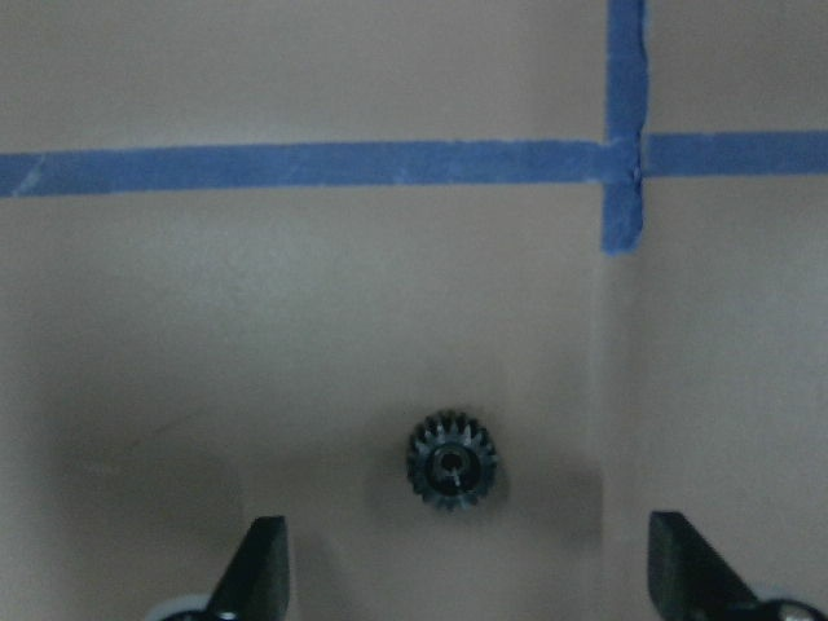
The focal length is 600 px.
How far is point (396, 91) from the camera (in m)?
0.14
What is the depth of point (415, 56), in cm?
13.8
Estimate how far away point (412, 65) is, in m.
0.14
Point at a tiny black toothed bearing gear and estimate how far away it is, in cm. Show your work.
Pixel: (453, 458)
Opposite edges: (442, 507), (460, 413)
Size in pixels = √((460 - 442)² + (507 - 413)²) = 96 px
Physical size ≈ 2.3 cm
Depth = focal length × physical size / size in pixels = 600 × 2.3 / 96 = 14.4 cm
